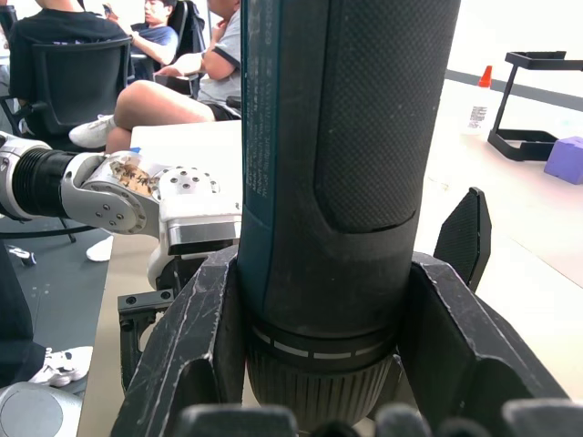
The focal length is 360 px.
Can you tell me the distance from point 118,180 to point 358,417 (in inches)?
10.16

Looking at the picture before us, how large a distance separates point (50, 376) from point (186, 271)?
3.285 ft

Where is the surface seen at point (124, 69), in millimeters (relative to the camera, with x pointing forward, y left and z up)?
(1463, 703, 609)

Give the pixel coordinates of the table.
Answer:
(196,144)

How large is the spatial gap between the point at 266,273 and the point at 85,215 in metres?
0.271

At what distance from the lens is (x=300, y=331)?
0.072 metres

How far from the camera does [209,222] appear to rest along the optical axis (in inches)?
8.87

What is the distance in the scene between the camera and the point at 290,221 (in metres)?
0.063

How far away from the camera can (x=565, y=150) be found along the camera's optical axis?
19.28 inches

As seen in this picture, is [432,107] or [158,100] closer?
[432,107]

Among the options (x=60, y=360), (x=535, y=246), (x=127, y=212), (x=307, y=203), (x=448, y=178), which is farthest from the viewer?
(x=60, y=360)

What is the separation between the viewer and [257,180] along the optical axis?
0.213 feet

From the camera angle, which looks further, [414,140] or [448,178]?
[448,178]

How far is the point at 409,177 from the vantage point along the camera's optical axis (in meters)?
0.063

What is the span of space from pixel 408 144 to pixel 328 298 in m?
0.031

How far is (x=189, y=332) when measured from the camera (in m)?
0.060

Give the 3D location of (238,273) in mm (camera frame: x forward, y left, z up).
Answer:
(79, 12, -13)

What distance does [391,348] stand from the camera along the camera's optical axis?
0.265 ft
